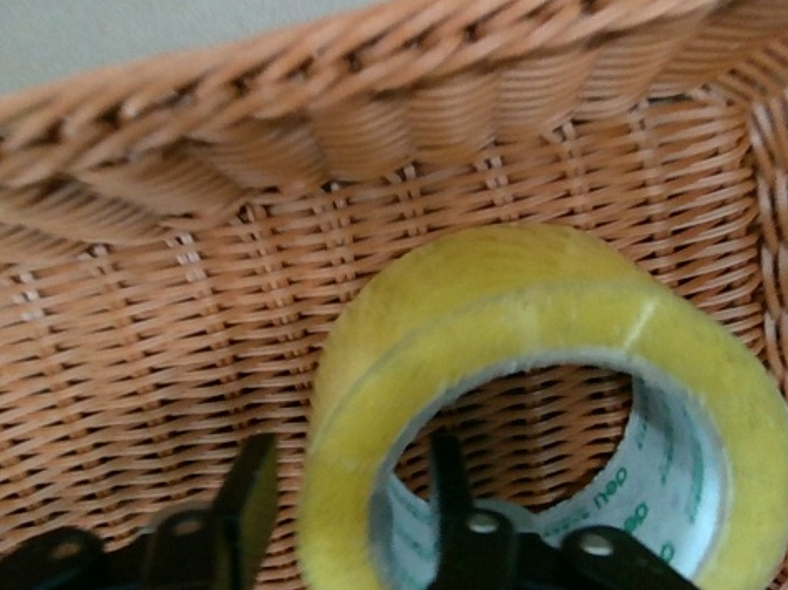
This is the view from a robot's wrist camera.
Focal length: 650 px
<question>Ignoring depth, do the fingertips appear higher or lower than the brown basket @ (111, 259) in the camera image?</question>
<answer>Lower</answer>
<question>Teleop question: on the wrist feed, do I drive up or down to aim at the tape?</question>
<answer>Up</answer>
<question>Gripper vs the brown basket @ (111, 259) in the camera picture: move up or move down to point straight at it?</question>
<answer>Up</answer>
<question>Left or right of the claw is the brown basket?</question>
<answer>Left</answer>
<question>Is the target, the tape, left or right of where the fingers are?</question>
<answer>Right</answer>
